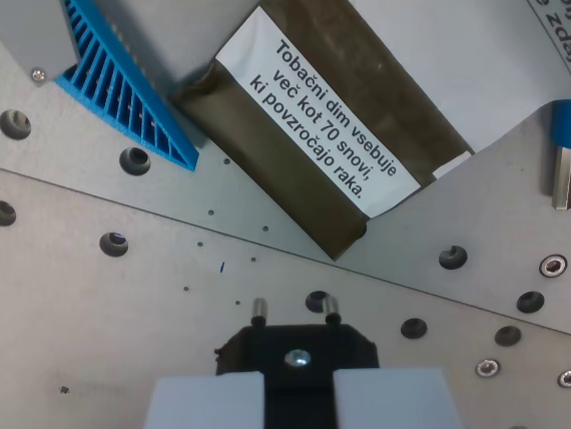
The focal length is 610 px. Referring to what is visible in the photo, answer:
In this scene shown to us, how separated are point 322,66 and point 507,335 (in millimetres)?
227

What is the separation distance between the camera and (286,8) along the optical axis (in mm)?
320

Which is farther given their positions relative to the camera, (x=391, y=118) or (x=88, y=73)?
(x=391, y=118)

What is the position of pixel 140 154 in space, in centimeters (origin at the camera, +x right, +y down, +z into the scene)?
(-8.6, -3.5, 36.4)

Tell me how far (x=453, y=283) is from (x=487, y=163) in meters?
0.08

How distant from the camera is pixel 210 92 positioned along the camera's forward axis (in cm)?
33.4

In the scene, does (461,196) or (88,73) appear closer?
(88,73)

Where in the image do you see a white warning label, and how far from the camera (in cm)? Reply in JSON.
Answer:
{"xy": [323, 121], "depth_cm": 34.0}

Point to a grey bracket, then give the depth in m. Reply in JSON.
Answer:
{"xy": [26, 22], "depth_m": 0.291}

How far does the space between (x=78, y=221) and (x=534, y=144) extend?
0.28 meters

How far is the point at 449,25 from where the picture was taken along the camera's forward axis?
0.32 m

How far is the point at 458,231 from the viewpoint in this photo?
38.4cm

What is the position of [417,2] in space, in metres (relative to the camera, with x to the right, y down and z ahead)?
(0.067, -0.107, 0.314)

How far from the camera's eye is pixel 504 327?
16.37 inches

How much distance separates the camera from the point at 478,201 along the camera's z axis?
0.38m

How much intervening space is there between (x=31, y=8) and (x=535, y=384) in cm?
39.8

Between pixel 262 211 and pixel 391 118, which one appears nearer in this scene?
pixel 391 118

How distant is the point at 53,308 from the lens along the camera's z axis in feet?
1.33

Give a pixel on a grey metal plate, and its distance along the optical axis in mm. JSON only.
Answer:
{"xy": [112, 317], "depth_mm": 410}

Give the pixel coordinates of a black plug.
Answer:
(297, 354)

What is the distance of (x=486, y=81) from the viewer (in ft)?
1.08
